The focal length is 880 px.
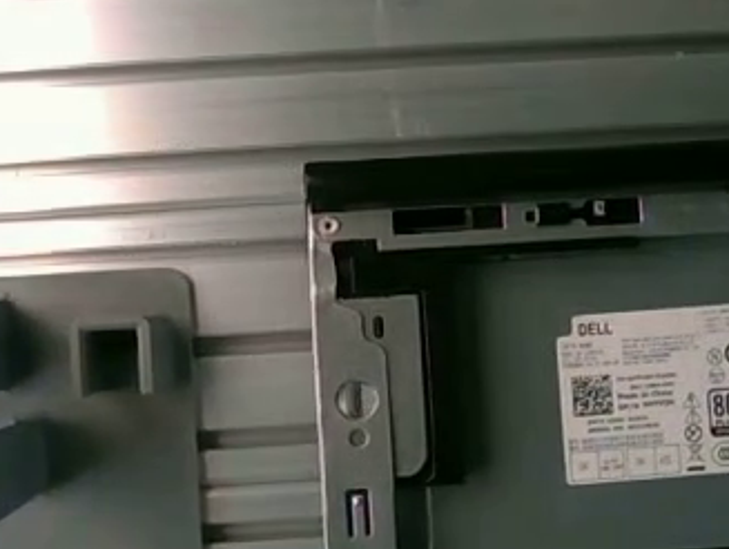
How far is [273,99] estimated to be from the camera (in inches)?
14.94

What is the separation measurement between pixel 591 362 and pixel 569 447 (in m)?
0.022

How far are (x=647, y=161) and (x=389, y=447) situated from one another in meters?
0.093

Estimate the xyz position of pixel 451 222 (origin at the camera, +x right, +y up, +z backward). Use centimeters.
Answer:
(2.1, 1.3, -21.7)

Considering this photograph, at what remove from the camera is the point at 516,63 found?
385 millimetres

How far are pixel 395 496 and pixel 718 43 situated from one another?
27.9cm

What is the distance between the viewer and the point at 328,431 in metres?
0.208

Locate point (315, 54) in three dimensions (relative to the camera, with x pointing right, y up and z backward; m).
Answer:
(-0.021, 0.095, -0.381)

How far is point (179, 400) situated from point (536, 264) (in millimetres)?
196

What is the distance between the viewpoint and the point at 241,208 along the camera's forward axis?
0.378 metres

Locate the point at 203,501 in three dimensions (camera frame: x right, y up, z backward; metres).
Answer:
(-0.068, -0.096, -0.372)

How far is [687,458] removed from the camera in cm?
22.5

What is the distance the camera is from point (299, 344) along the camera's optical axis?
37.8 centimetres

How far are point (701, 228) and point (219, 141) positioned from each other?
22.1 centimetres

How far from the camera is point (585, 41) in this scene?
1.270ft

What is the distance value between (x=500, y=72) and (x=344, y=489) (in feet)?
0.766

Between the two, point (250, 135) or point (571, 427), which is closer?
point (571, 427)

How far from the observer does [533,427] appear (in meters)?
0.223

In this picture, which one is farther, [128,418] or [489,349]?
[128,418]

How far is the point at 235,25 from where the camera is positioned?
37.9 cm
